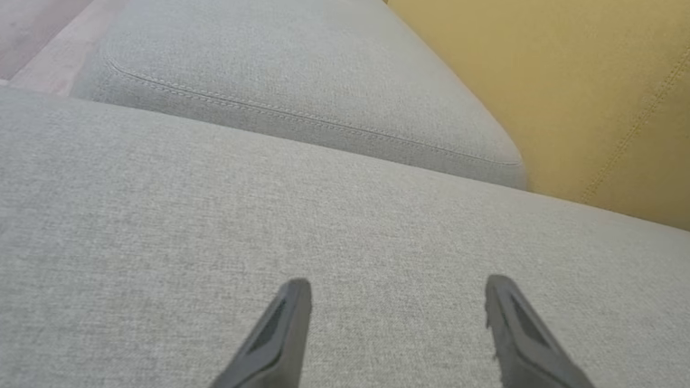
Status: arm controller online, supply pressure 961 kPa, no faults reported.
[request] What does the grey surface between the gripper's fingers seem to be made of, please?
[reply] Woven fabric
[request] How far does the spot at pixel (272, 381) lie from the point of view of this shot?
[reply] 7.6 cm
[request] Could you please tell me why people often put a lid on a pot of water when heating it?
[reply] A lid keeps the heat in, so the water boils sooner.
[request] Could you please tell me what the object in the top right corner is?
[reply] It looks like a yellow padded cushion or backrest with a stitched seam.
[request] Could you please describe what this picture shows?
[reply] It is a close view of grey upholstered seating with a yellow padded section behind it, and two gripper fingers reach in from the bottom edge.
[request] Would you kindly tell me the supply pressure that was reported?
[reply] The reported supply pressure is 961 kPa.
